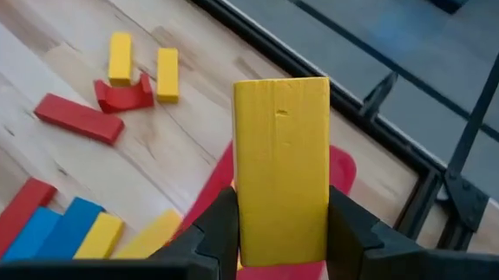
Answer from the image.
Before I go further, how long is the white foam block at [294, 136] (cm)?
No white foam block in view, so I can't say.

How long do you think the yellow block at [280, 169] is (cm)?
I'd guess 5.9 cm.

